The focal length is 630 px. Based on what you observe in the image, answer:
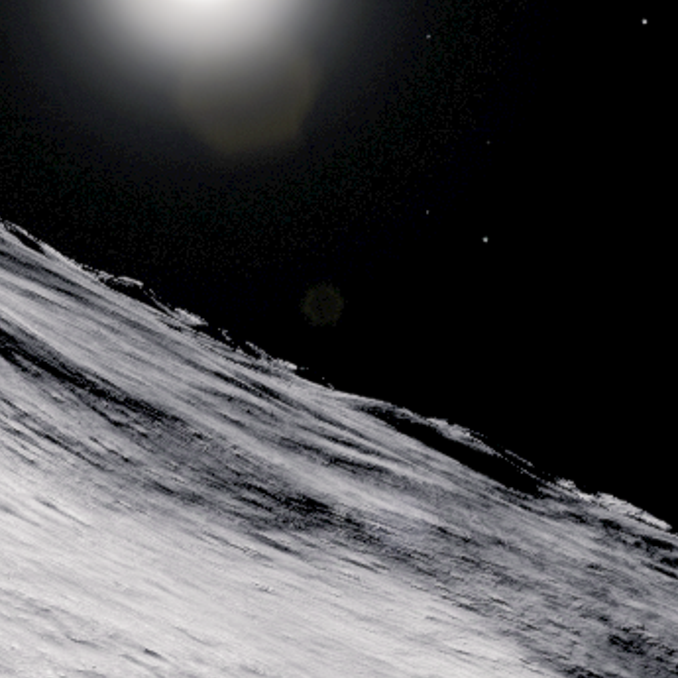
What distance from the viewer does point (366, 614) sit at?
2409 cm

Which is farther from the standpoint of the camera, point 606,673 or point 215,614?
point 606,673

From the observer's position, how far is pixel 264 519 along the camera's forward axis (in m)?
33.8

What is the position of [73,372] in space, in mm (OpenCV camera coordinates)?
(-17842, 2534, 42876)

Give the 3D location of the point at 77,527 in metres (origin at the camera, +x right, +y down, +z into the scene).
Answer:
(-6.98, 5.14, 16.59)

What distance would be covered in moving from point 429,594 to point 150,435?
19344 millimetres

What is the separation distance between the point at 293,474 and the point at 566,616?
23.2 metres

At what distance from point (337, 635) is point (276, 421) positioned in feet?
201

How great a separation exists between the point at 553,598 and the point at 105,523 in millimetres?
40209

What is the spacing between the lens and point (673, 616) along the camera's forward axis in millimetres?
60497

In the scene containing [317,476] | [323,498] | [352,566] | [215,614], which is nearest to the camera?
[215,614]

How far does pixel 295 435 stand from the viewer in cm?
7546

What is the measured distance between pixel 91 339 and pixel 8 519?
57.2 meters

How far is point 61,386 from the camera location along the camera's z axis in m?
38.2

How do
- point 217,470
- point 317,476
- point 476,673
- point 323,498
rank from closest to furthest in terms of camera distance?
point 476,673
point 217,470
point 323,498
point 317,476

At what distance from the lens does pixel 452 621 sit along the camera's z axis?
2969cm

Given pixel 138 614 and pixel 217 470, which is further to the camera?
pixel 217 470

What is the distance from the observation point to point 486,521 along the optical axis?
72073 mm

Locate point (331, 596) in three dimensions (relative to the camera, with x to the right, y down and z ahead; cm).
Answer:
(-31, 1058, 2465)

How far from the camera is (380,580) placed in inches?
1244

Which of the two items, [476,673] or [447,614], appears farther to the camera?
[447,614]

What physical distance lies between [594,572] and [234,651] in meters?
67.8

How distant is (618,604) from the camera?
2168 inches
